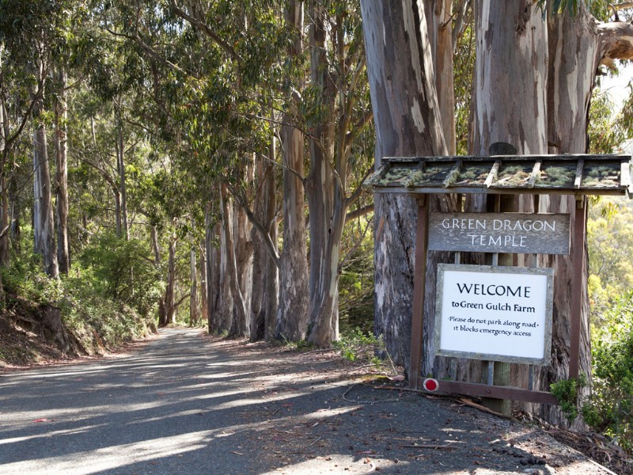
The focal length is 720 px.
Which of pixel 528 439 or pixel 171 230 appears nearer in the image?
pixel 528 439

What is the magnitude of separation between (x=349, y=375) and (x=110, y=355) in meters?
12.7

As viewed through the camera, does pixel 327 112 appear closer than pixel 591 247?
Yes

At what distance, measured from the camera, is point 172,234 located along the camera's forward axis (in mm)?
41219

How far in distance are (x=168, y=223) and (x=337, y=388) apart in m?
25.0

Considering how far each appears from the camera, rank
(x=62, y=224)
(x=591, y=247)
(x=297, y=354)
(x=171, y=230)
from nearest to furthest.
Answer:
(x=297, y=354)
(x=62, y=224)
(x=171, y=230)
(x=591, y=247)

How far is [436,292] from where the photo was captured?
6551mm

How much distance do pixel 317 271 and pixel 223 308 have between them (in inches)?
675

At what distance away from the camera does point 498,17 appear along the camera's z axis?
7.77m

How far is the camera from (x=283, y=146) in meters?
17.5

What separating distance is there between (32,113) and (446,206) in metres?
12.7

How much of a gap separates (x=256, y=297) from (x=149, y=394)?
43.5 feet

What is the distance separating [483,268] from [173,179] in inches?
700

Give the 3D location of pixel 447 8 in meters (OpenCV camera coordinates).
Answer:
(2.21, -3.87, 12.14)

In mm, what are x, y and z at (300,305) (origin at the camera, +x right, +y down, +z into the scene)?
(-404, 1684, 17891)

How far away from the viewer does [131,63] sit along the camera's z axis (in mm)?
18000

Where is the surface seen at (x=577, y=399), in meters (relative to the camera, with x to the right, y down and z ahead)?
(2.23, 1.38, 6.14)

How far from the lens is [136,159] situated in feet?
122

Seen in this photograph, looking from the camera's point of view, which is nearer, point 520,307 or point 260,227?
point 520,307

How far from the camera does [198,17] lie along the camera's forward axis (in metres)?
17.0

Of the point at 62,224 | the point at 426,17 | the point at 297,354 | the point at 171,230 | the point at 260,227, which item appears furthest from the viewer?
the point at 171,230

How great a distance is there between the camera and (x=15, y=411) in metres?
7.50

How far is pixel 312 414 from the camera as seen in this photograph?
22.3 feet
